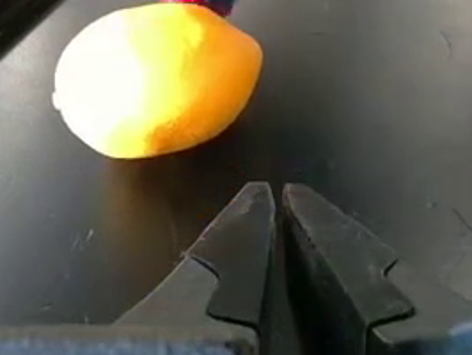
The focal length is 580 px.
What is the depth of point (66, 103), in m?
0.210
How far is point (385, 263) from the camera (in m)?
0.073
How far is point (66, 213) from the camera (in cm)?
21.6
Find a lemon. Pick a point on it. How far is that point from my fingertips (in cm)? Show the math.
Where the fingertips would meet: pixel (282, 214), depth ≈ 11.0 cm
Lemon: pixel (160, 64), depth ≈ 20.3 cm
Ahead = object depth − fingertip depth = 20.3 − 11.0 = 9.3 cm
Right of the fingertips ≈ -3.4 cm
Down from the fingertips ≈ -3.6 cm
Distance = √(ahead² + right² + down²) = √(9.3² + (-3.4)² + (-3.6)²) = 10.5 cm
